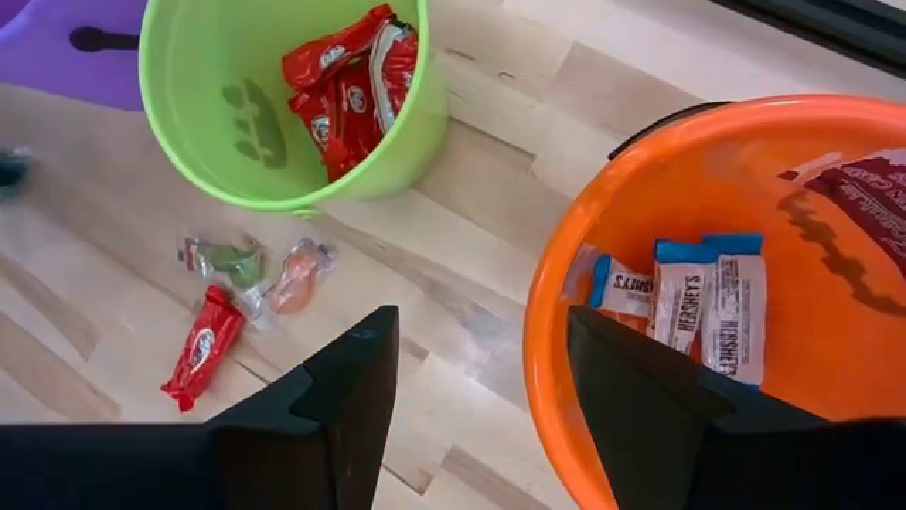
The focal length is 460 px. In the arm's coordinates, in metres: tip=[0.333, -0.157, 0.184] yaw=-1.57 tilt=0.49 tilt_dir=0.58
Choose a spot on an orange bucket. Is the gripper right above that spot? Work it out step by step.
Orange bucket: at (680, 128)
Where the gripper would land: (524, 313)
Error right in the picture ≈ 0.051 m
Error up in the picture ≈ 0.062 m
Picture right, in the arm's axes = (cos(yaw), sin(yaw)) = (cos(-1.57), sin(-1.57)) = (0.001, -1.000)
Picture up, in the arm's axes = (-sin(yaw), cos(yaw)) = (1.000, 0.001)
Move = error right × picture right + error up × picture up = 0.051 × (0.001, -1.000) + 0.062 × (1.000, 0.001) = (0.062, -0.051) m
New position = tip + move = (0.333, -0.157) + (0.062, -0.051) = (0.395, -0.208) m
Distance to move = √(0.062² + (-0.051)²) = 0.080 m
Lined up (within 0.02 m)? 0.080 ≥ 0.02, so no
